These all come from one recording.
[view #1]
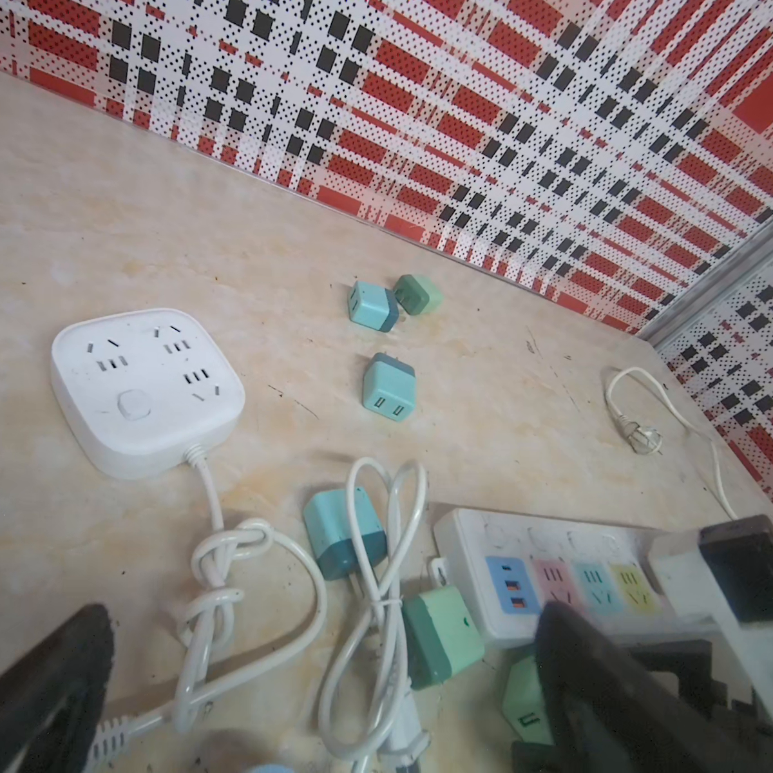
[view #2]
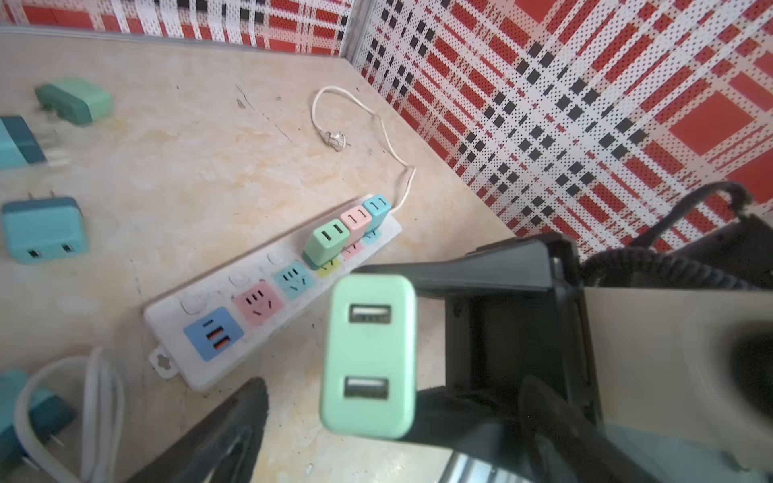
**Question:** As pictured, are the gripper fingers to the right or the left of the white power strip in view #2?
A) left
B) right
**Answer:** B)

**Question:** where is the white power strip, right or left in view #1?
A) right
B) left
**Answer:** A)

